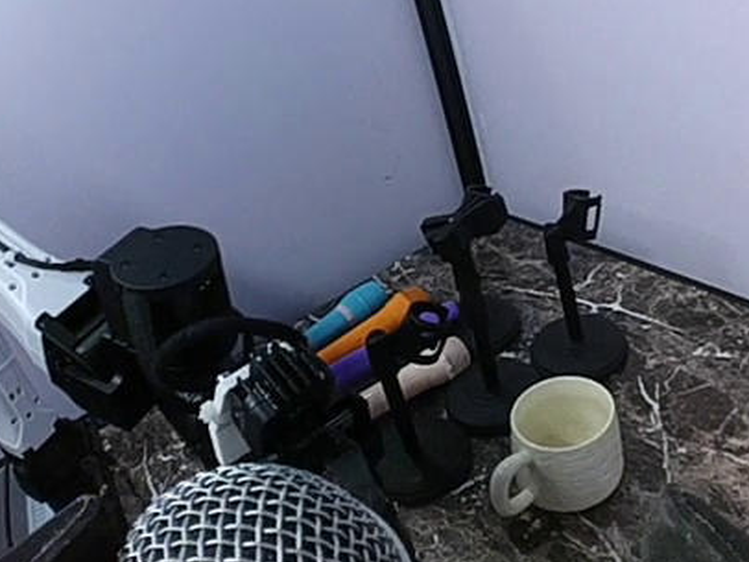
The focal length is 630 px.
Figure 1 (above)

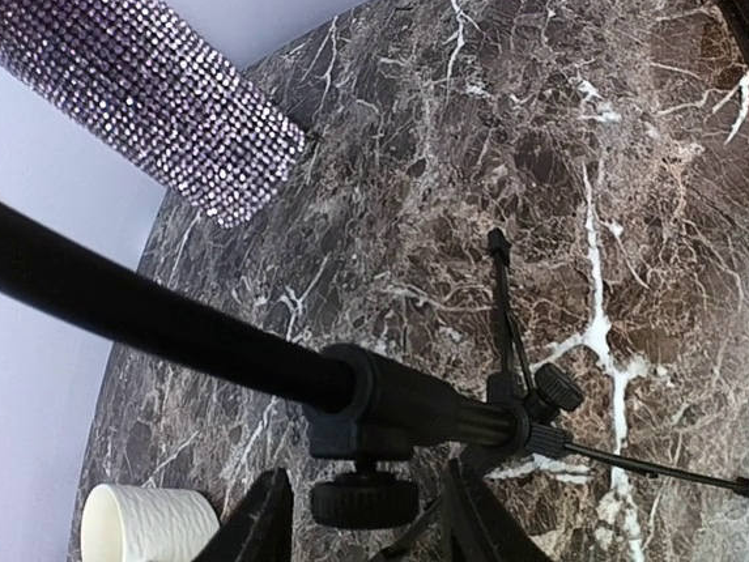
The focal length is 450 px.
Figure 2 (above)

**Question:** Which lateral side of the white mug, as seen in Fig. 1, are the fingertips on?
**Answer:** left

